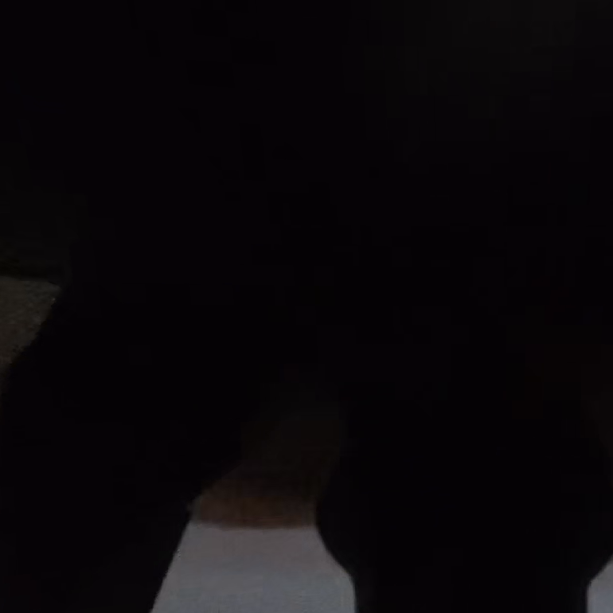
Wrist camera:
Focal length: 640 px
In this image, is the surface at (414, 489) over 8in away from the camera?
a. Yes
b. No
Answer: b
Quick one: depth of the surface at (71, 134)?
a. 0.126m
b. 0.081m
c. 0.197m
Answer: b
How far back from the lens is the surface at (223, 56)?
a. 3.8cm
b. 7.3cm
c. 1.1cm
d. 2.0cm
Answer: b
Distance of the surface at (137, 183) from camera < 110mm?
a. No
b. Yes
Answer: b
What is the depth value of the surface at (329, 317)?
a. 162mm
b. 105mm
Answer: b
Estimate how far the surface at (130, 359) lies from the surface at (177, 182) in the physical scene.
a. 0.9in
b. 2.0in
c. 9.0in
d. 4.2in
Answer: b
